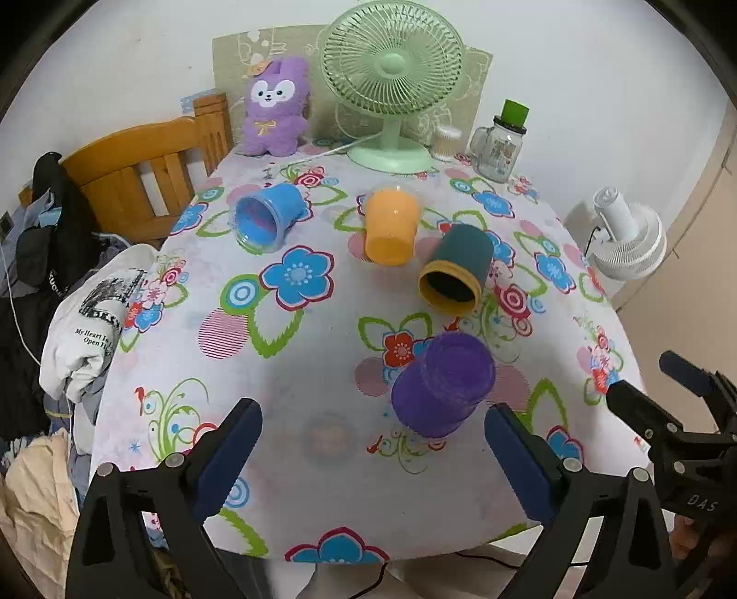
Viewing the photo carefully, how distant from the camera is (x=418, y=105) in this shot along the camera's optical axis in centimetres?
35.1

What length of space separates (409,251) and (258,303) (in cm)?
17.5

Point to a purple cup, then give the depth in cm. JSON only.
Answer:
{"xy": [442, 385], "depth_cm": 17.1}

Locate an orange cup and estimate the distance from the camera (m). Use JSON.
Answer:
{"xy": [392, 225], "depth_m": 0.294}

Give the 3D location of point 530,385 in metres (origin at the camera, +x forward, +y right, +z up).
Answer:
(0.262, 0.170, -0.069)

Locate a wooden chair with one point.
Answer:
(137, 146)

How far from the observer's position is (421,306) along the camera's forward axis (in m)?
0.304

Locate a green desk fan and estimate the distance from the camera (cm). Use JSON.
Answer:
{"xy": [392, 91], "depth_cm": 31.9}

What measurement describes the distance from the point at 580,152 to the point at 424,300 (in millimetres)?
757

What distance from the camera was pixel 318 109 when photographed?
1.615 feet

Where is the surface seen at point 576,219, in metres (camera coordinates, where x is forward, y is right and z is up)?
(0.749, 0.719, 0.355)

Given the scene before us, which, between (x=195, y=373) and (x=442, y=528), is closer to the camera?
(x=442, y=528)

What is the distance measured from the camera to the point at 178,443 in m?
0.192

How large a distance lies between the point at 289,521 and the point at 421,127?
0.735 metres

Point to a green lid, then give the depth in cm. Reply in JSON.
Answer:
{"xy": [515, 114], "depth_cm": 39.0}

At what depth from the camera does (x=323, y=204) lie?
1.291ft

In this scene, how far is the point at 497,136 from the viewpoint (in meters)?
0.441

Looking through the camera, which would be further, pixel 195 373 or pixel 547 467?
pixel 195 373

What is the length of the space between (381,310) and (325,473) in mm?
169

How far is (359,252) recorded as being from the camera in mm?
340

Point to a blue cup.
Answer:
[270, 214]

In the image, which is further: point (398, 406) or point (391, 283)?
point (391, 283)

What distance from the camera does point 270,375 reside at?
24.3 centimetres
